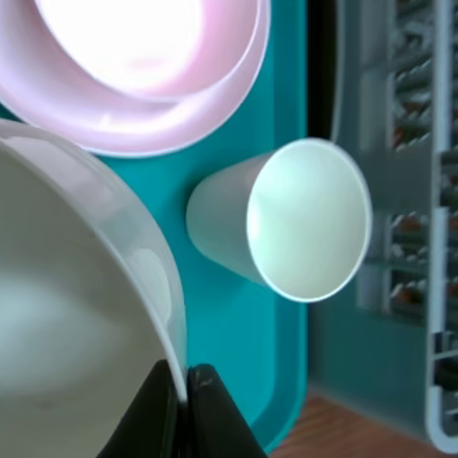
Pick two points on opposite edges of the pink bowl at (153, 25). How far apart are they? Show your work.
Physical size ≈ 10.6 cm
Edges: (52, 33), (254, 33)
Apparent size = 254 - 52 = 202 px
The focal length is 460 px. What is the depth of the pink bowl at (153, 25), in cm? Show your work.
Distance = focal length · physical size / apparent size = 460 · 10.6 / 202 = 24.1 cm
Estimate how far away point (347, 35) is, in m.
0.282
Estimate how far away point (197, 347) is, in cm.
28.9
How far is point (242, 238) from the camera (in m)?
0.210
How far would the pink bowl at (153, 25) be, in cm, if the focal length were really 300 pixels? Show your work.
Distance = focal length · physical size / apparent size = 300 · 10.6 / 202 = 15.7 cm
